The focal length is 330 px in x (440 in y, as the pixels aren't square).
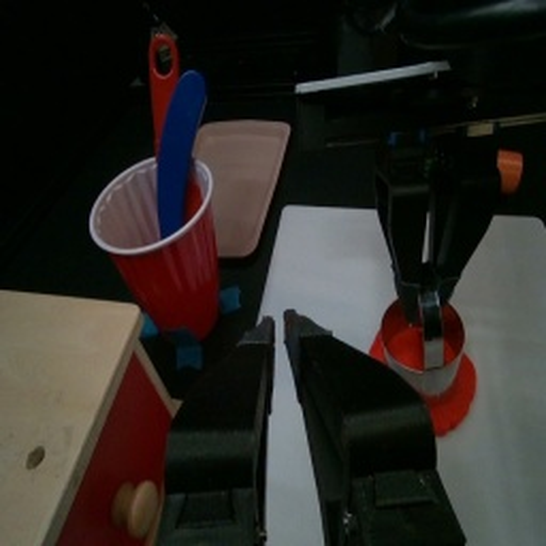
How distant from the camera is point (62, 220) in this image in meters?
0.44

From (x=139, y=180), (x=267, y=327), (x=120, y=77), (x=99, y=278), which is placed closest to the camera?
(x=267, y=327)

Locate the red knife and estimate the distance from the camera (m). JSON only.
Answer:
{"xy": [158, 65], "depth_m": 0.268}

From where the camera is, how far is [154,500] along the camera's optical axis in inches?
7.16

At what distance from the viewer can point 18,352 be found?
7.37 inches

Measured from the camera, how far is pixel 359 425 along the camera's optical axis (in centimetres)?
7.2

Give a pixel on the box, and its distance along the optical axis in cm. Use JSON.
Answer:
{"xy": [65, 406], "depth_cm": 16.5}

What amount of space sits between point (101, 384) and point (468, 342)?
0.851 ft

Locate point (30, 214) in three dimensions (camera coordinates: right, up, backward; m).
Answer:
(-0.321, 0.059, -0.437)

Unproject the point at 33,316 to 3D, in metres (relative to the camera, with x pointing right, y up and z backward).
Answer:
(-0.146, -0.020, -0.201)

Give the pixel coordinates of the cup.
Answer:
(158, 239)

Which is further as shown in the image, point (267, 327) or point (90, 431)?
point (90, 431)

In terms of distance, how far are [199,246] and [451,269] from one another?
16.8 centimetres

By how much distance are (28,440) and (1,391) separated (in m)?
0.04

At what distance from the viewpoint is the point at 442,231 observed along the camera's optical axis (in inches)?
7.65

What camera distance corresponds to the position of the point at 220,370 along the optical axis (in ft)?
0.32

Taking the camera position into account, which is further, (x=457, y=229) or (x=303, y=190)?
(x=303, y=190)

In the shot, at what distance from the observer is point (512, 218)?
32.1cm

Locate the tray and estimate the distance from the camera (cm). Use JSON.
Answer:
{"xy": [252, 167], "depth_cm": 43.5}

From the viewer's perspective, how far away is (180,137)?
0.26 meters

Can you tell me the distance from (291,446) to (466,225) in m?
0.16

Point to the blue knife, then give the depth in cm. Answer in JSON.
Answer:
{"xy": [184, 139], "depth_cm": 26.4}
